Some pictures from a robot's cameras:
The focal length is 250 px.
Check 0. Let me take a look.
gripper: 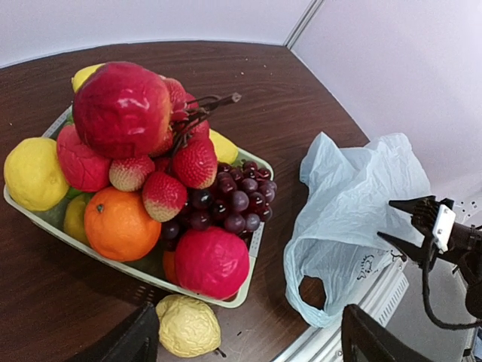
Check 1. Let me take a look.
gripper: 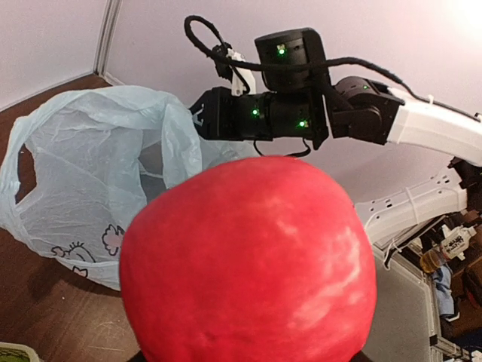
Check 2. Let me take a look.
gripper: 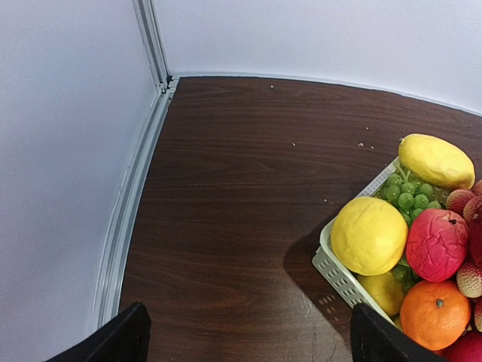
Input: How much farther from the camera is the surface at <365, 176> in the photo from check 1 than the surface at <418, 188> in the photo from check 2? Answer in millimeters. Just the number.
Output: 307
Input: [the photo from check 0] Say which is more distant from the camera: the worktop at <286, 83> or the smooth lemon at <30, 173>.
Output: worktop
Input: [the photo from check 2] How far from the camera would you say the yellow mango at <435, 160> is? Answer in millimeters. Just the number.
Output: 241
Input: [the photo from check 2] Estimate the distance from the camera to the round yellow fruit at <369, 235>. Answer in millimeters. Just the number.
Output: 199
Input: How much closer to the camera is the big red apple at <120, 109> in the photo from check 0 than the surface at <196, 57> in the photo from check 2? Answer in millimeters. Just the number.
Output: 364
